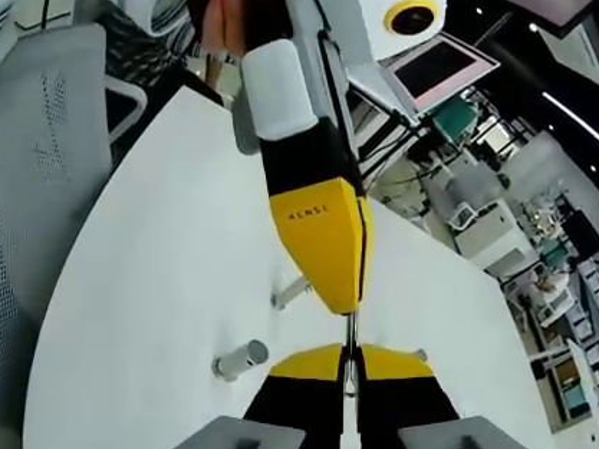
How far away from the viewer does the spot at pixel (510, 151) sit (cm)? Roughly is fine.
About 489 cm
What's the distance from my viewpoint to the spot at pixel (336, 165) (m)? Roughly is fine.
About 0.10 m
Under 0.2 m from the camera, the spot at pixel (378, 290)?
No
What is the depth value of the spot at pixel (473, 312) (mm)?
About 664 mm
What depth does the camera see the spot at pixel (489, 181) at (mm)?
About 2399 mm
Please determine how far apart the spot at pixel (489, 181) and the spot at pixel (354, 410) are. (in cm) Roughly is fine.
About 276 cm
